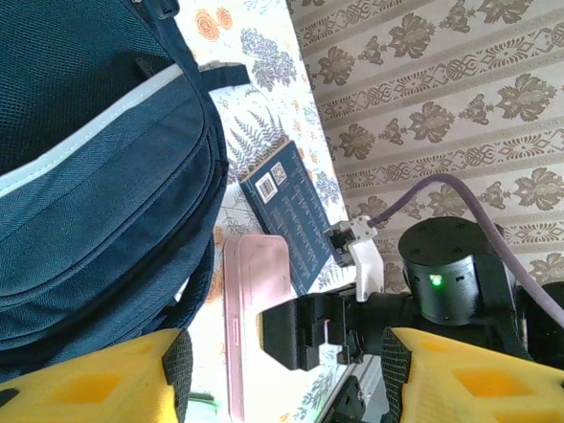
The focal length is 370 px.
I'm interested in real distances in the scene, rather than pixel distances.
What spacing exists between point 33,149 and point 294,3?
23.95 inches

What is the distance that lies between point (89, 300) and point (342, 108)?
0.586m

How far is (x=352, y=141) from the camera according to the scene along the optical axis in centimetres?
70.6

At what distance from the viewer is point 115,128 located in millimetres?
223

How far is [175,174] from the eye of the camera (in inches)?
10.24

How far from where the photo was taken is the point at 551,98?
52.9 cm

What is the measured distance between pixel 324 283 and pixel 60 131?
442 millimetres

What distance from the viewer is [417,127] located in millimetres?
636

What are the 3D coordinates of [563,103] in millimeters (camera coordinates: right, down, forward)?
(400, -153, 524)

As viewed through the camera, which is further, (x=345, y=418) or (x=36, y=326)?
(x=345, y=418)

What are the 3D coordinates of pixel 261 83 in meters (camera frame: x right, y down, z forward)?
(-0.028, -0.178, 0.516)

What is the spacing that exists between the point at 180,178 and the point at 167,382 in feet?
0.737

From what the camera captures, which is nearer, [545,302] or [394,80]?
[545,302]

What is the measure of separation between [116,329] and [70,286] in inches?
1.40

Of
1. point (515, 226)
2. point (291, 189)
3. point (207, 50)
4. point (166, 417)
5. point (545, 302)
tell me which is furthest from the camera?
point (515, 226)

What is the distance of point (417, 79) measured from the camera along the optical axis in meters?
0.612

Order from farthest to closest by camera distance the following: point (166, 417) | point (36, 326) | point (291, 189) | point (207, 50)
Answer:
1. point (291, 189)
2. point (207, 50)
3. point (36, 326)
4. point (166, 417)

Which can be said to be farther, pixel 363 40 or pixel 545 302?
pixel 363 40

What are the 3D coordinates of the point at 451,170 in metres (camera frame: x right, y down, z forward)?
(0.288, -0.070, 0.632)

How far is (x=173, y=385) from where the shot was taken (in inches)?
3.17

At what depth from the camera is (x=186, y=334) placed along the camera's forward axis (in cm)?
9.0

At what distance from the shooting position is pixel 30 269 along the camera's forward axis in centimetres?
18.0

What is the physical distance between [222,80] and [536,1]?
17.38 inches
